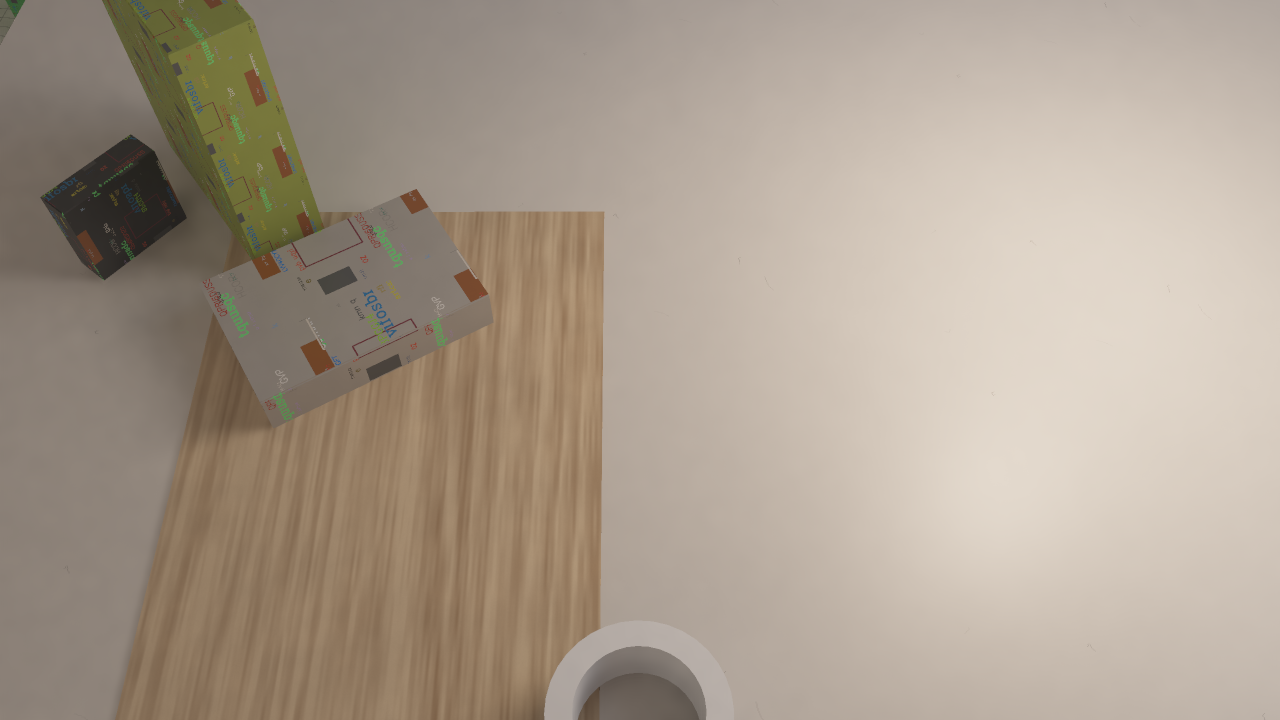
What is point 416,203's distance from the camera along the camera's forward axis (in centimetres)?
87.4

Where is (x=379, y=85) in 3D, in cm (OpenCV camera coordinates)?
(-22.5, -23.7, 99.5)

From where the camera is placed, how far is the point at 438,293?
2.713 ft

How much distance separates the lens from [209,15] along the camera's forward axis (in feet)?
2.359

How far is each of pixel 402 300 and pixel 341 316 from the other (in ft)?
0.144

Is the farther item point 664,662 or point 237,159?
point 237,159

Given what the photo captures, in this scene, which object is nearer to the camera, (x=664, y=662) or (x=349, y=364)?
(x=664, y=662)

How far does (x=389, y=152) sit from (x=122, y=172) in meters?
0.208

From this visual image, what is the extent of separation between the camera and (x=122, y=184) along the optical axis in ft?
2.755

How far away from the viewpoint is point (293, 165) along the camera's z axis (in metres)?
0.821

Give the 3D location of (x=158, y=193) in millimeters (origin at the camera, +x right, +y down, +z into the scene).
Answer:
(-365, -126, 872)

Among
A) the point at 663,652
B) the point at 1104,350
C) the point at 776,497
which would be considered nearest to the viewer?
the point at 663,652

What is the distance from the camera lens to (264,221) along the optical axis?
84.1cm

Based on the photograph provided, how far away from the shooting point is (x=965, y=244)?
902 mm

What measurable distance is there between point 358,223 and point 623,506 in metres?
0.297

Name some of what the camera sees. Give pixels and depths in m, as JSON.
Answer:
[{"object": "box", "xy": [221, 114], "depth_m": 0.752}]

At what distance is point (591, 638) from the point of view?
0.672 m

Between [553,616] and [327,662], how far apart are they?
14.2cm
